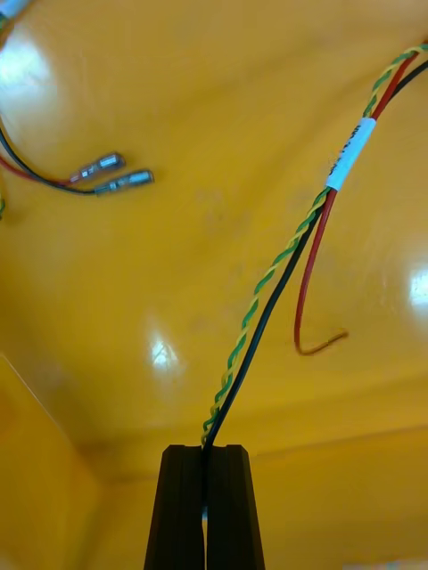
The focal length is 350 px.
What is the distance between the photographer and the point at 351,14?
111 millimetres

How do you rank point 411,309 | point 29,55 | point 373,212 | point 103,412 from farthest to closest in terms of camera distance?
point 103,412 → point 411,309 → point 373,212 → point 29,55

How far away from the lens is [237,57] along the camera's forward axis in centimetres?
11.7

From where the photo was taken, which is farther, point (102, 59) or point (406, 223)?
point (406, 223)

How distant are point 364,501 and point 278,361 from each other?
0.303 ft

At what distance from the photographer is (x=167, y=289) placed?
0.16 metres

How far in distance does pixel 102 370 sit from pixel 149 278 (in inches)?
2.52

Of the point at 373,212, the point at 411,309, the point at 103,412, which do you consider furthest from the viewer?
the point at 103,412

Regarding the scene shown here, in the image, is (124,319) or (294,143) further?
(124,319)

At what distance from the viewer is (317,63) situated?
0.12m

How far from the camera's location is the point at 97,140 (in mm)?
130

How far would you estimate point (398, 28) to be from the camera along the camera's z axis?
0.369 ft

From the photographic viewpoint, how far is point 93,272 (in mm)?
158

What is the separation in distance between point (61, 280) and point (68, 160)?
5.5cm

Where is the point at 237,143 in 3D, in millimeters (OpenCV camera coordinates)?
(12, -52, 130)

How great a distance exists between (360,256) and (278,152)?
0.06 meters

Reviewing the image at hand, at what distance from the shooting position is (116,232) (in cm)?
14.8

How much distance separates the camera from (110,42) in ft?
0.38

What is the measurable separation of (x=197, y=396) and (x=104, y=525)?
10.3cm

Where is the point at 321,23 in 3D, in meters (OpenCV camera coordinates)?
(0.037, -0.084, 0.112)

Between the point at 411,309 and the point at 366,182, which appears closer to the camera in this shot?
the point at 366,182

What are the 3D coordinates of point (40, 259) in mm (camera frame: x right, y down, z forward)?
(-73, -11, 155)

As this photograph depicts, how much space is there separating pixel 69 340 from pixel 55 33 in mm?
129
